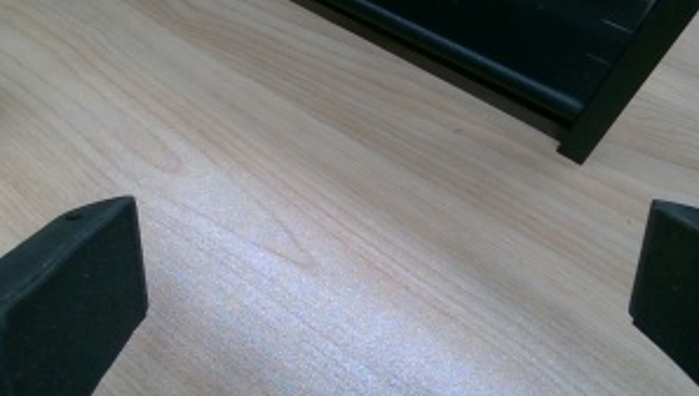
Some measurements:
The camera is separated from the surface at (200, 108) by 22 centimetres.
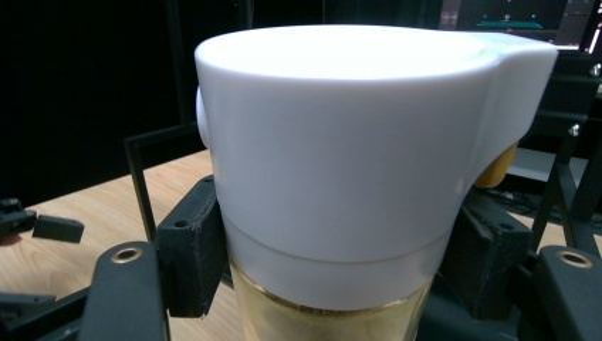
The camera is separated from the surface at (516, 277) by 7 centimetres.
